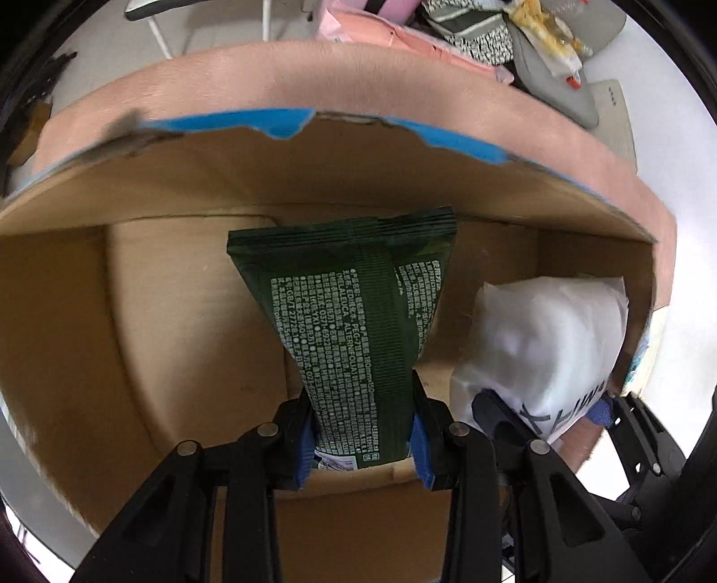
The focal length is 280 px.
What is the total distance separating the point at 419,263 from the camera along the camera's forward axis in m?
0.10

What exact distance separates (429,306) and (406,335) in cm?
1.4

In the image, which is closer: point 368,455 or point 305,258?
point 305,258

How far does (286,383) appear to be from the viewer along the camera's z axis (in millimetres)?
176

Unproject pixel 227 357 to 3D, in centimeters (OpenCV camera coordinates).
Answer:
(-8.5, 3.4, 16.0)

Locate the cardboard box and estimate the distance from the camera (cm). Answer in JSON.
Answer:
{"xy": [188, 296], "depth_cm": 14.3}

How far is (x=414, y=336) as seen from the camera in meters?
0.10

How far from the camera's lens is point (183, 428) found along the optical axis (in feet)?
0.54

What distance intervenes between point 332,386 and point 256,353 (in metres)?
0.09

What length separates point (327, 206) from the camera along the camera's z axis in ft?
0.49

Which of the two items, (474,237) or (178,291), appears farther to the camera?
(474,237)

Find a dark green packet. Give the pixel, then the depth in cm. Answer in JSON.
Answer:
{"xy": [354, 332], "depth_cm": 8.9}

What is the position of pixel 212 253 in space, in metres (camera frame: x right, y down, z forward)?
(-0.084, -0.029, 0.139)

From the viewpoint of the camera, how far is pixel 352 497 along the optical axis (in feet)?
0.73

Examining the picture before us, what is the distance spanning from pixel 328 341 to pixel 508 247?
174 millimetres

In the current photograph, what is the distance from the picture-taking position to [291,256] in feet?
0.29

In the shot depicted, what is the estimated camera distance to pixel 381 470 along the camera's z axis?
225mm

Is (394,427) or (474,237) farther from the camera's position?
(474,237)
